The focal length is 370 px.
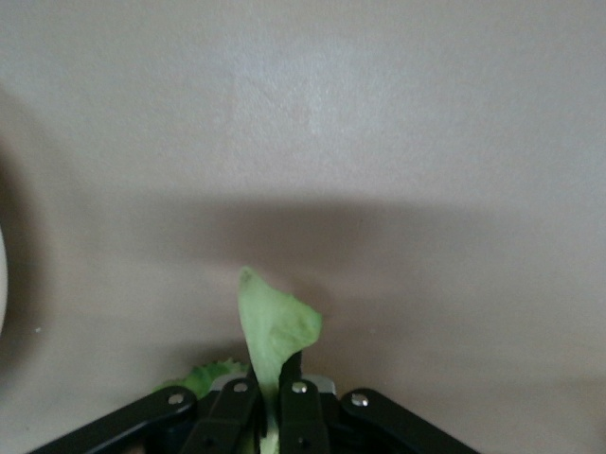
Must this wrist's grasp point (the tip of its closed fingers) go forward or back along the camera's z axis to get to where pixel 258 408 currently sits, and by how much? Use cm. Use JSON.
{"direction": "back", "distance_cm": 4.2}

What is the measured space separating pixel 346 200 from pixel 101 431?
4.57 inches

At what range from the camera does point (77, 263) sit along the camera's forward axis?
0.169m

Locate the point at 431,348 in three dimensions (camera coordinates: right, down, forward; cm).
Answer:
(5.8, 5.6, 16.9)

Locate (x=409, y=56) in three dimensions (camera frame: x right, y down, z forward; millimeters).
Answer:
(43, -71, 149)

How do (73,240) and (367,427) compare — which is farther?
(73,240)

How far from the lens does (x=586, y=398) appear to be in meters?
0.170

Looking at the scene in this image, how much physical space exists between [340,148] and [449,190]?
0.050m

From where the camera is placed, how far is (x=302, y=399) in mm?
112

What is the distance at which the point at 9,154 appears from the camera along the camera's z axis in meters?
0.162

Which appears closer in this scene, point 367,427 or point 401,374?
point 367,427

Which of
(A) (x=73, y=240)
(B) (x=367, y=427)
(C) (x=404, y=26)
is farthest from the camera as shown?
(A) (x=73, y=240)

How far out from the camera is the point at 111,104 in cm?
15.6

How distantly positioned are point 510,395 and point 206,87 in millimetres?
197

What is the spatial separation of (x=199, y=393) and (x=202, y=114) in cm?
12.2

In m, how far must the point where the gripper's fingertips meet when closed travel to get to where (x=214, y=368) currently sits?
0.032

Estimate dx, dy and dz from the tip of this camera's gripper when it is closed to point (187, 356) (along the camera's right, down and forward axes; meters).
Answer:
(-0.046, 0.001, 0.010)

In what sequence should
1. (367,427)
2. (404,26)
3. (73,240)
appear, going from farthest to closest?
1. (73,240)
2. (404,26)
3. (367,427)

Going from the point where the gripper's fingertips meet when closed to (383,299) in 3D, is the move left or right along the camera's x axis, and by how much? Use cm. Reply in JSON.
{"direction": "right", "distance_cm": 4.6}

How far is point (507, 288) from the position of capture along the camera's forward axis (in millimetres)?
163

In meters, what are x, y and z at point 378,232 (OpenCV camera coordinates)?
(0.032, 0.002, 0.161)

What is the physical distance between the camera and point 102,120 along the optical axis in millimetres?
158

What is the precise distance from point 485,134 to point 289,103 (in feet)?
0.273

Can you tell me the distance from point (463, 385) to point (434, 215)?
8.3 centimetres

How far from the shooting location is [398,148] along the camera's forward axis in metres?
0.155

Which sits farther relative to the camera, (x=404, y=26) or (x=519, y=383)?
(x=519, y=383)

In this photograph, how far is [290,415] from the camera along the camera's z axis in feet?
0.335
